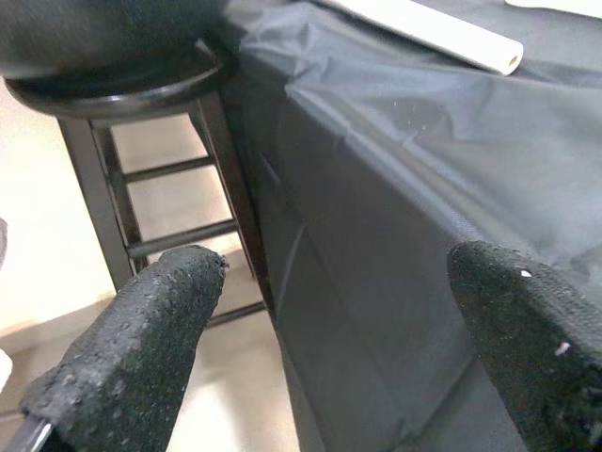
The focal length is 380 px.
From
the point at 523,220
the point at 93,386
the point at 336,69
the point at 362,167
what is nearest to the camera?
the point at 93,386

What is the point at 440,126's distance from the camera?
219 millimetres

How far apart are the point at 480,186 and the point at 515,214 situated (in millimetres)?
24

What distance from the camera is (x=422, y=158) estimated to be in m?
0.205

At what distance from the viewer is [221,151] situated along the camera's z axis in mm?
529

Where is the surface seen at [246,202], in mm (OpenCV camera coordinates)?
(-86, -35, 564)

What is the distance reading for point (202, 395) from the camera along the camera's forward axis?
2.676ft

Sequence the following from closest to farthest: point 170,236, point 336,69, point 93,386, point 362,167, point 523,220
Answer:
point 93,386
point 523,220
point 362,167
point 336,69
point 170,236

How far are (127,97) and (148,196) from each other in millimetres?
462

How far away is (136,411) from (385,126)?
0.694 feet

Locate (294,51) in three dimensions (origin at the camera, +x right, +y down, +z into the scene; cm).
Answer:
(-0.9, -14.8, 32.2)

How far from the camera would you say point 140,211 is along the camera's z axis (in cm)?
82.2

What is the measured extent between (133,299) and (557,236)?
5.74 inches

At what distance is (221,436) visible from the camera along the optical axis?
2.529 feet

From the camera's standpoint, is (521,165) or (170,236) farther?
(170,236)

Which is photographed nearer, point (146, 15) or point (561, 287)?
point (561, 287)

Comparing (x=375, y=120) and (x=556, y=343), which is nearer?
(x=556, y=343)

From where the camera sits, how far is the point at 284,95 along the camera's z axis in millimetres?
317

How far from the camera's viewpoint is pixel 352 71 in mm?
281

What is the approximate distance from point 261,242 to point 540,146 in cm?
45.3

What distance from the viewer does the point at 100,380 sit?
56 mm

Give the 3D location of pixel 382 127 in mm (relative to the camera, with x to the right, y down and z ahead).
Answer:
(47, -62, 238)

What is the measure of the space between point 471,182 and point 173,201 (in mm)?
755
